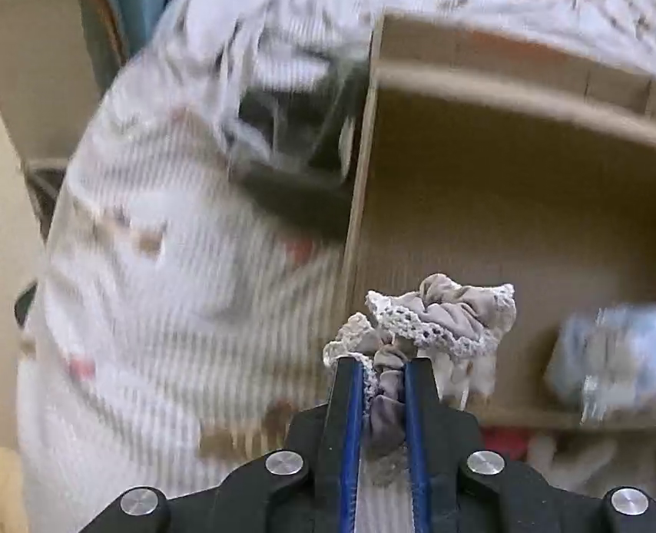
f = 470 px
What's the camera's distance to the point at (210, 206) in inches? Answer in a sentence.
The camera sees the point at (210, 206) at a depth of 15.4 in.
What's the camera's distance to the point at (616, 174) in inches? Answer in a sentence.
The camera sees the point at (616, 174) at a depth of 11.7 in.
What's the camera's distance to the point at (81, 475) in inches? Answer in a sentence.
The camera sees the point at (81, 475) at a depth of 9.8 in.
